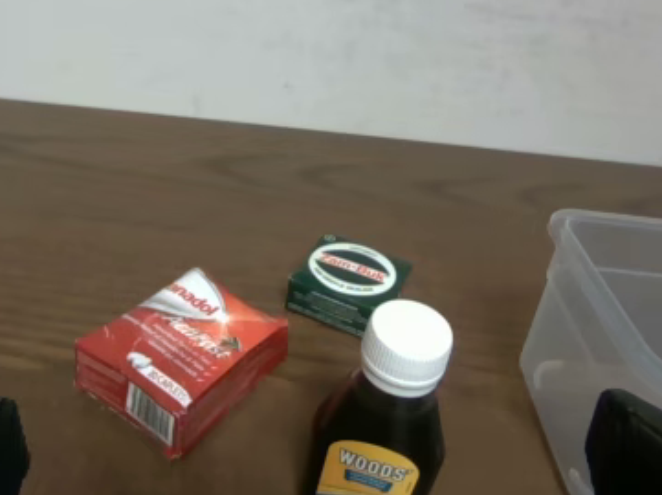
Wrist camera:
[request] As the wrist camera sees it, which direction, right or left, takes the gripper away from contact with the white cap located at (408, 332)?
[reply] Left.
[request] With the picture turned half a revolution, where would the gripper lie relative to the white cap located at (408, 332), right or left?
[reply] Right.
